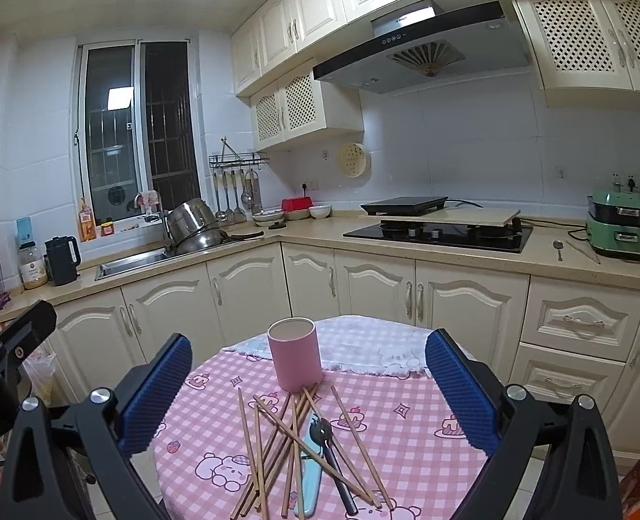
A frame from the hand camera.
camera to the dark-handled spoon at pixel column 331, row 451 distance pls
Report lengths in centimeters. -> ~32.2 cm
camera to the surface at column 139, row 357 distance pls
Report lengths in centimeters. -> ~110.2 cm
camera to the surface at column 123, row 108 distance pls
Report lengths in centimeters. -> ~138.9 cm
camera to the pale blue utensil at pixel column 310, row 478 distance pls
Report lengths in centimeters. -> ~28.1 cm
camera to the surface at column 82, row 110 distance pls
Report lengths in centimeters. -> ~118.2 cm
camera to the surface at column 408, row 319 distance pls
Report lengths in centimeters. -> ~104.9 cm
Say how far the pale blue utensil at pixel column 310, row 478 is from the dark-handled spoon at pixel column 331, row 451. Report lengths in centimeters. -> ~5.2 cm
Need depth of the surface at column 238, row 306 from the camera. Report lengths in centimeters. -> ~143.6 cm
